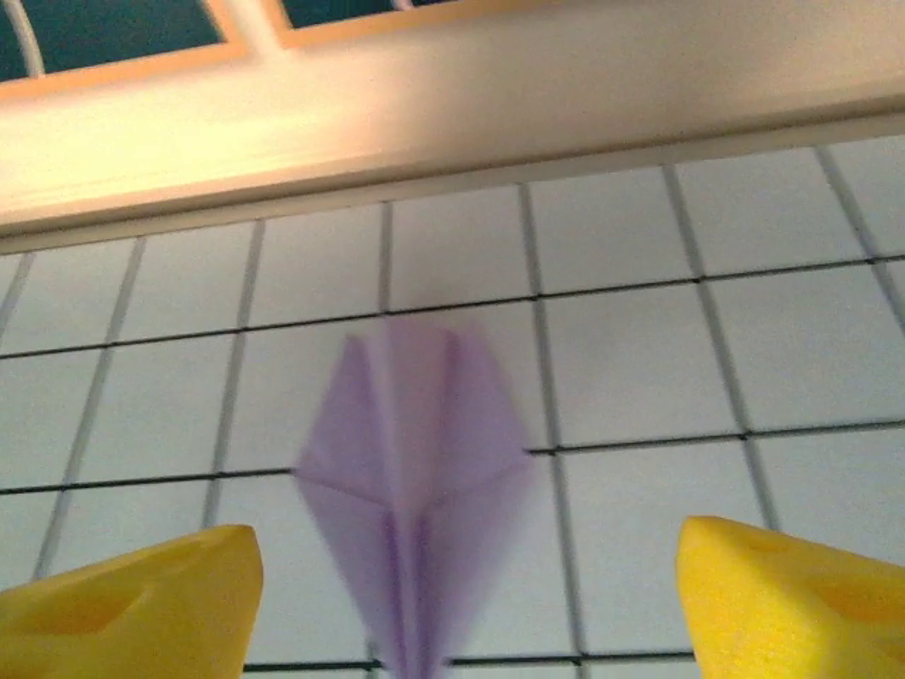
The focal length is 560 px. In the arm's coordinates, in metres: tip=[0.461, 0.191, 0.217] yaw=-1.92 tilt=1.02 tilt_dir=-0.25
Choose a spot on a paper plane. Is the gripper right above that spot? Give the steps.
Paper plane: at (410, 483)
Spot straight below the gripper: (532, 637)
Error right in the picture ~ -0.060 m
Error up in the picture ~ 0.077 m
Picture right, in the arm's axes = (cos(yaw), sin(yaw)) = (cos(-1.92), sin(-1.92)) = (-0.342, -0.940)
Picture up, in the arm's axes = (-sin(yaw), cos(yaw)) = (0.940, -0.342)
Move = error right * picture right + error up * picture up = -0.060 * (-0.342, -0.940) + 0.077 * (0.940, -0.342) = (0.093, 0.030) m
New position = tip + move = (0.461, 0.191) + (0.093, 0.030) = (0.554, 0.221) m
Length of the move = sqrt(0.093**2 + 0.030**2) = 0.098 m
Lined up (within 0.02 m)? 0.098 >= 0.02, so no
